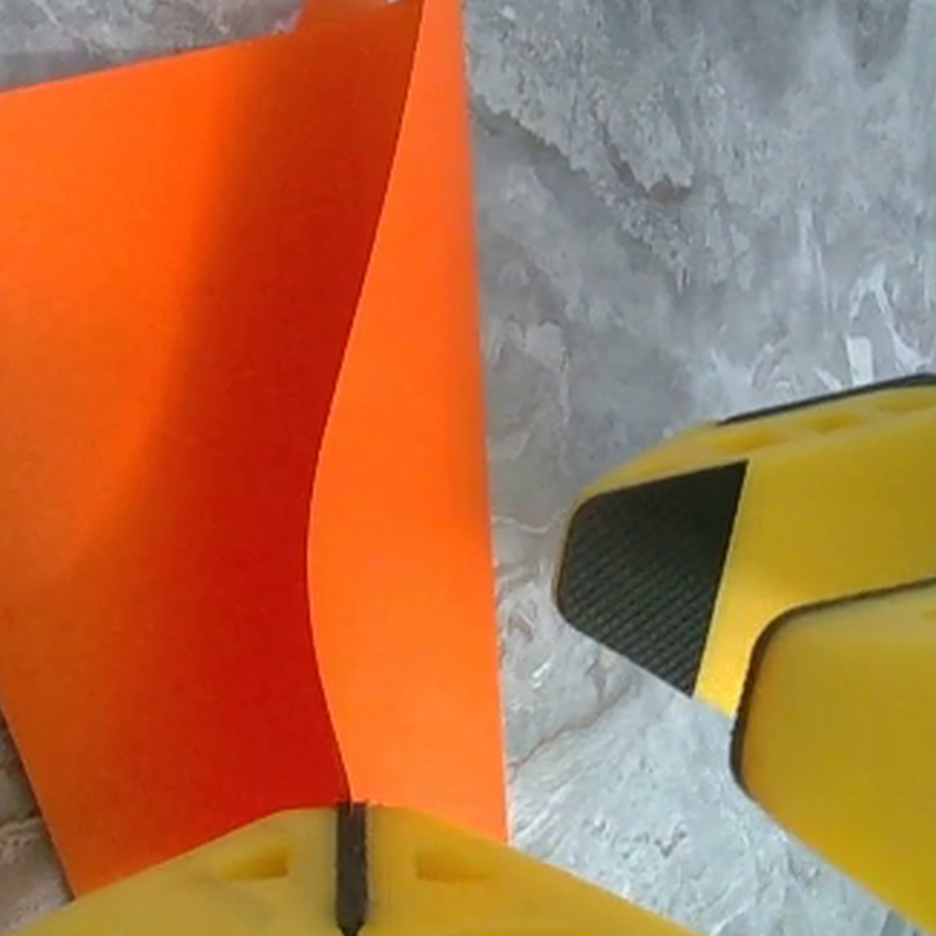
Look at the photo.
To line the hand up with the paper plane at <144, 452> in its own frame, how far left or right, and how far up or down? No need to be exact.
2 cm to the left; 3 cm up
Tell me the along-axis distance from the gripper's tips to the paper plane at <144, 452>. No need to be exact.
2 cm
